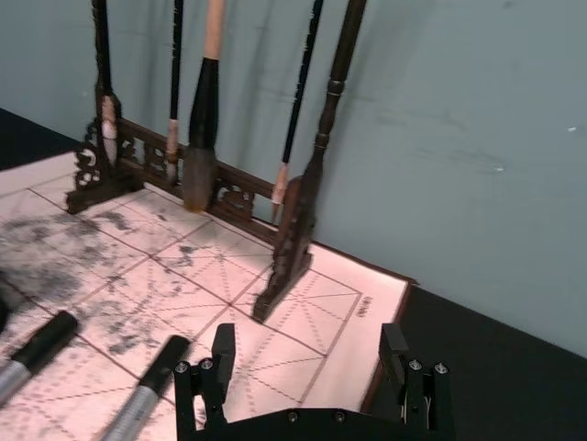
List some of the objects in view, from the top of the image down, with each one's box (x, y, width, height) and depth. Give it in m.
dark wooden brush stand: [67, 0, 299, 322]; 0.494 m
calligraphy brush: [182, 0, 43, 212]; 0.317 m
calligraphy brush: [166, 0, 17, 186]; 0.344 m
calligraphy brush: [95, 0, 22, 166]; 0.369 m
white calligraphy practice mat: [0, 155, 407, 286]; 0.350 m
black and silver marker: [0, 311, 79, 97]; 0.253 m
black and silver marker: [99, 335, 91, 106]; 0.221 m

